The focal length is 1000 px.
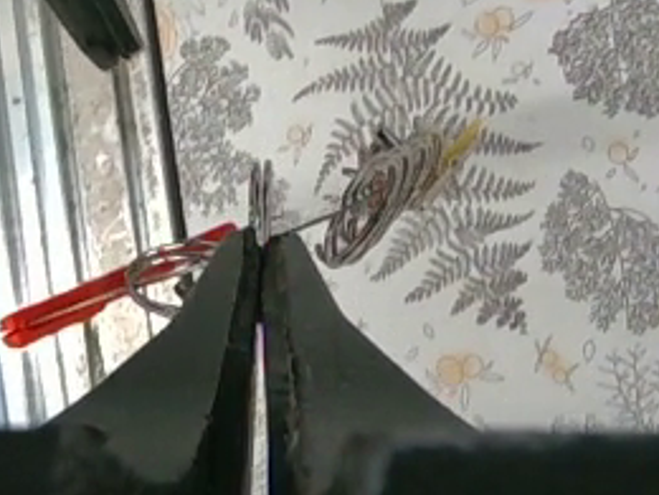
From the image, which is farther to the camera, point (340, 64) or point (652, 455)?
point (340, 64)

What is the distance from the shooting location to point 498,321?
0.45m

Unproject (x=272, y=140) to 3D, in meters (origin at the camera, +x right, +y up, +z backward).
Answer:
(-0.026, 0.049, -0.453)

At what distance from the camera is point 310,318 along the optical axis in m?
0.11

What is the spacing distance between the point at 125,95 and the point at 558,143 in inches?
7.84

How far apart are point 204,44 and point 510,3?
14.2 cm

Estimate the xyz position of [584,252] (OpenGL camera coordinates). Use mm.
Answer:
(112, -1, -451)

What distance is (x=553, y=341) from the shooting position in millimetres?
453

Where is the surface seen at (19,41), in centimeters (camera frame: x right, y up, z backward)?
(-14.7, 9.7, -45.4)

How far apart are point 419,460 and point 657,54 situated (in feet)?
1.46

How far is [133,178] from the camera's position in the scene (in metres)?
0.46

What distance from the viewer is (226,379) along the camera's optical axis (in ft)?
0.30

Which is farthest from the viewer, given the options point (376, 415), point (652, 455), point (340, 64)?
point (340, 64)

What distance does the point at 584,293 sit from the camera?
0.45m

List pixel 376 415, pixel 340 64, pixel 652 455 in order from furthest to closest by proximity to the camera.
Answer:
pixel 340 64 > pixel 376 415 > pixel 652 455

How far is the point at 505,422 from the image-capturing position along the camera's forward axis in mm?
455

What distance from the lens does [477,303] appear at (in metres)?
0.45

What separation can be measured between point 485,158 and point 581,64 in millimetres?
61

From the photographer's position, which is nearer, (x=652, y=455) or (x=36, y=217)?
(x=652, y=455)

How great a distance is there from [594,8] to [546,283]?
125 millimetres

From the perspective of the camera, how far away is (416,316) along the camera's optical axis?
0.45 metres

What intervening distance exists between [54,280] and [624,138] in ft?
0.88
